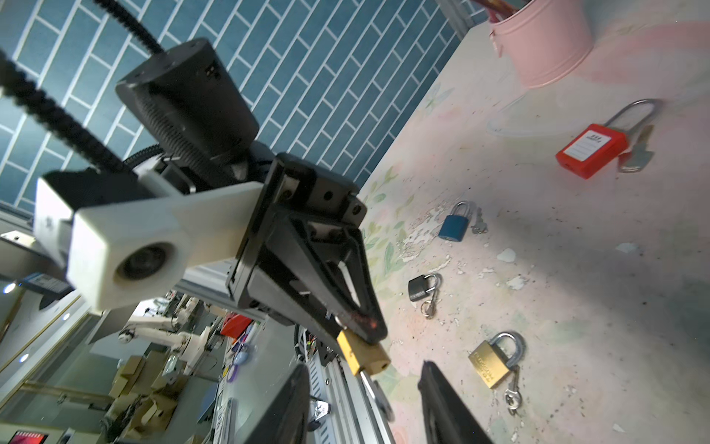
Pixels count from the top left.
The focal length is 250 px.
gripper needs to line up with the black padlock at <420, 287>. which way should it move sideways, left or right?

right

Which lateral direction should the end effector move to get clear of the blue padlock at <452, 232>?

left

